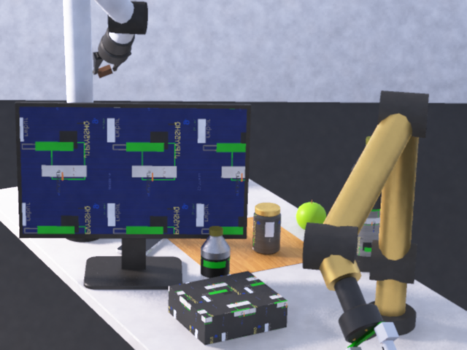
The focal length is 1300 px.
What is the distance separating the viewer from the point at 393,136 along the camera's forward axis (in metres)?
2.44

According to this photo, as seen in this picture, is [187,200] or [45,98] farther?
[45,98]

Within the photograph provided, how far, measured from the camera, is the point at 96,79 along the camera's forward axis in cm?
667.2

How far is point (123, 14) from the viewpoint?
120.68 inches

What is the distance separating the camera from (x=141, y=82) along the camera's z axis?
6693 mm

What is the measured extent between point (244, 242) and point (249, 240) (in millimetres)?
16

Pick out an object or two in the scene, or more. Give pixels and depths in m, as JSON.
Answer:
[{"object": "jar", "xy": [266, 228], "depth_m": 3.049}, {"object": "box", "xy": [227, 307], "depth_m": 2.660}]

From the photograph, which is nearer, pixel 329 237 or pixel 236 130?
pixel 329 237

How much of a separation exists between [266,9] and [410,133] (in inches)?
165.65

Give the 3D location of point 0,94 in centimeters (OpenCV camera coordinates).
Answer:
(-119.3, -41.3, 666.5)

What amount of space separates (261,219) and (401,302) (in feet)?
1.56

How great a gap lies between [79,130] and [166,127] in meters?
0.19

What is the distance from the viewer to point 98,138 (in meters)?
2.84

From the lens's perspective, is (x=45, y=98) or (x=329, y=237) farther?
(x=45, y=98)

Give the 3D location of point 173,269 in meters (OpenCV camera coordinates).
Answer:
(-0.137, 0.215, 2.962)

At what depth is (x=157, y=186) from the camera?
2881mm

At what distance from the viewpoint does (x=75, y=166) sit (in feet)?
9.37

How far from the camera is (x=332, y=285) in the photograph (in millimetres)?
2304
